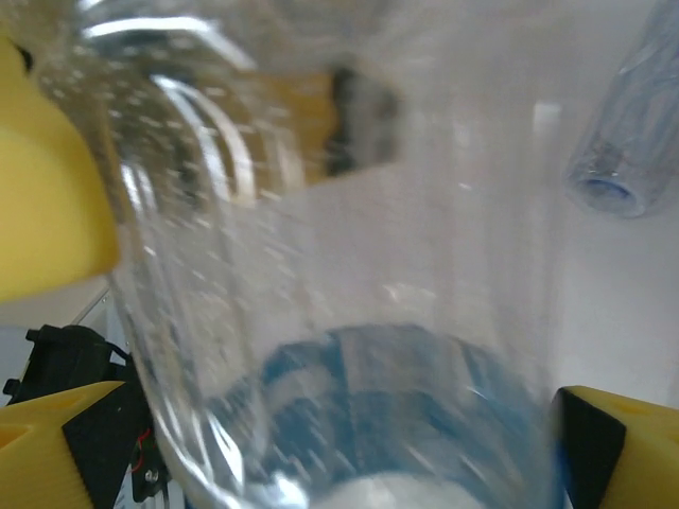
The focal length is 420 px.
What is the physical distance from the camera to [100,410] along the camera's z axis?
8.0 cm

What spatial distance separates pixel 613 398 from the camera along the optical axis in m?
0.08

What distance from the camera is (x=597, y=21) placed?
35.0 cm

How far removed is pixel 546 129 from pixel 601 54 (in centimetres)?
7.6

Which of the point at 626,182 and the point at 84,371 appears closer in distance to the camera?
the point at 626,182

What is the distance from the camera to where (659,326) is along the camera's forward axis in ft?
0.76

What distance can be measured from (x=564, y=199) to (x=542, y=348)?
10.9 cm

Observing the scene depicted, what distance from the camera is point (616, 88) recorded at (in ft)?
0.88

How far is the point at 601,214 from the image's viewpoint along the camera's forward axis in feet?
0.91

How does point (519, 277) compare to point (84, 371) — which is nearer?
point (519, 277)

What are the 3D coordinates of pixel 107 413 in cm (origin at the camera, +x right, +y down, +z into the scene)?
(-4.6, 3.2, 8.3)

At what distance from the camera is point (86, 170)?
0.128ft

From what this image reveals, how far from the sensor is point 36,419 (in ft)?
0.24

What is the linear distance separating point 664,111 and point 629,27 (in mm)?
143

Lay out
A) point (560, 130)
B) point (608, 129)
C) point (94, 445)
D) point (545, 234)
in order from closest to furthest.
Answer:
point (94, 445) < point (608, 129) < point (545, 234) < point (560, 130)

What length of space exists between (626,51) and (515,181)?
0.13 metres

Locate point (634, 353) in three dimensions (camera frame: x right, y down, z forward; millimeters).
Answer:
(166, 55, 231)
